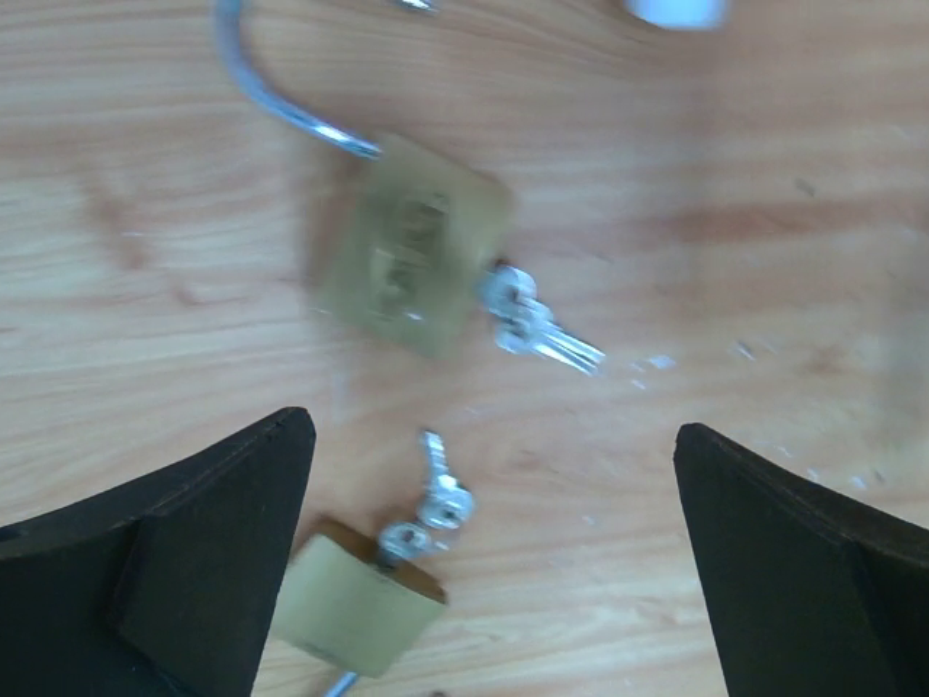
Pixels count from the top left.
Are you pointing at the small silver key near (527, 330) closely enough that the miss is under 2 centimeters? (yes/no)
No
